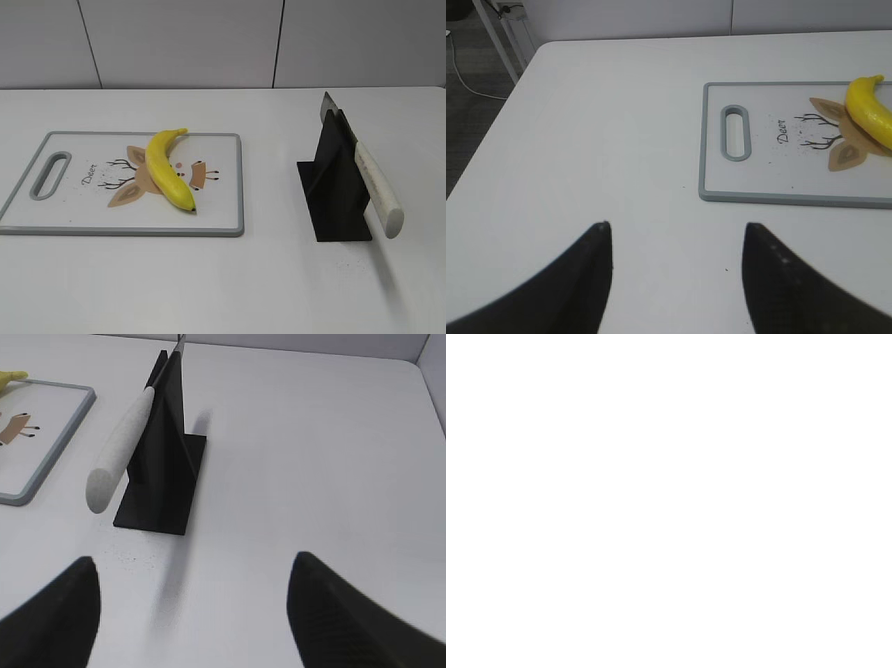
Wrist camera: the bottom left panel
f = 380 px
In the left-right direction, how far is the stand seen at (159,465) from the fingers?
3.2 centimetres left

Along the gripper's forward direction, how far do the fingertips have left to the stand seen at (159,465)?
26.0 centimetres

